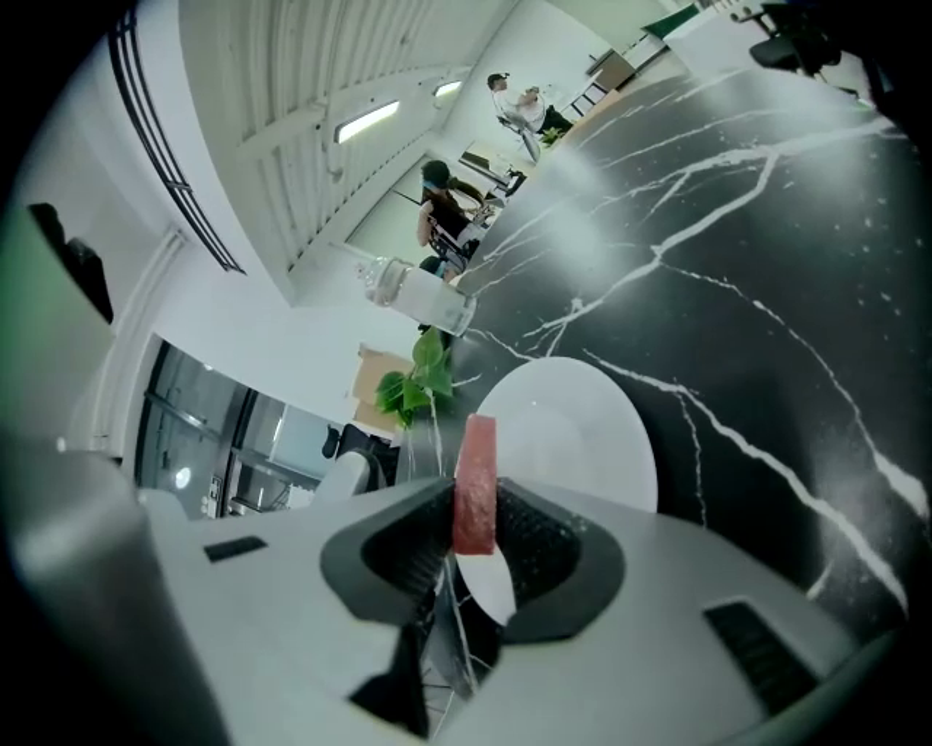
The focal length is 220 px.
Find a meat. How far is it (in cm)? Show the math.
Pixel: (476, 464)
Endpoints: (454, 483), (495, 485)
Size in the image = sqrt((495 - 454)^2 + (485 - 483)^2) = 41 px
Real size: about 1.9 cm
Distance = focal length * real size / size in the image = 220 * 1.9 / 41 = 10.2 cm
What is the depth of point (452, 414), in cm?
27.3
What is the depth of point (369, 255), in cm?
291.9
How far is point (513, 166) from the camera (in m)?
3.813
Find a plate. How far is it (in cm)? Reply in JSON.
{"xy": [583, 430], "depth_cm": 9.8}
